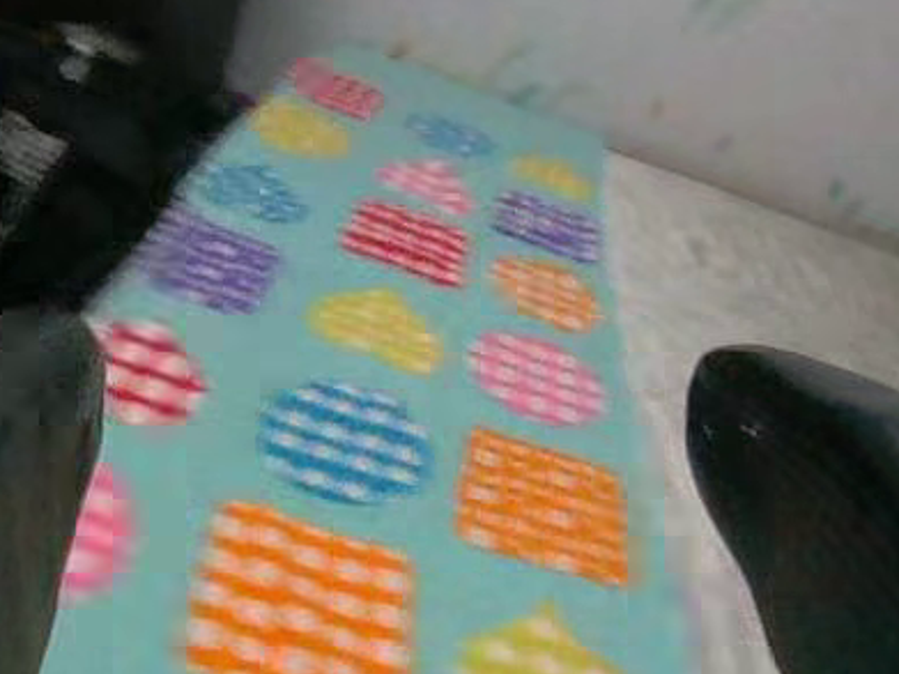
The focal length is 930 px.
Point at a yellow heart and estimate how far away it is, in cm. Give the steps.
Position in the image: (371, 320)
Endpoints: (323, 300), (440, 348)
Apparent span = sqrt((440 - 323)**2 + (348 - 300)**2) = 126 px
Physical span ~ 11.6 cm
Distance from the camera = focal length * physical span / apparent span = 930 * 11.6 / 126 = 85.6 cm
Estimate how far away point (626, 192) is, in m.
1.329
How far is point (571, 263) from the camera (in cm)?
107.6
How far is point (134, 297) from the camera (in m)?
0.779
